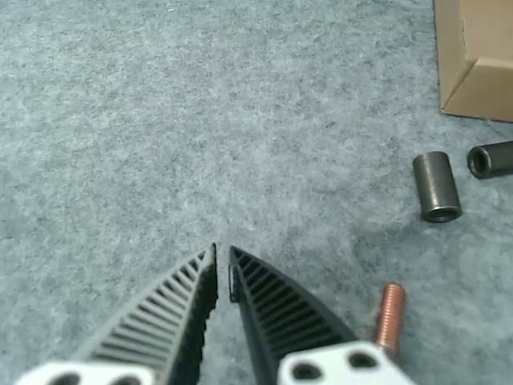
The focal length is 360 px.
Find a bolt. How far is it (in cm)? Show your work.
Location: (389, 315)
Edges: (378, 318), (402, 322)
Span in the image = √((402 - 378)² + (322 - 318)²) = 24 px
Actual span ≈ 1.0 cm
Distance from the camera = focal length × actual span / span in the image = 360 × 1.0 / 24 = 15.0 cm
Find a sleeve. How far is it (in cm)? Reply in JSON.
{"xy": [437, 187], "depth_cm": 18.3}
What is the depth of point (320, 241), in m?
0.187
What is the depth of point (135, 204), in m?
0.205
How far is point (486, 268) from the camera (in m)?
0.176
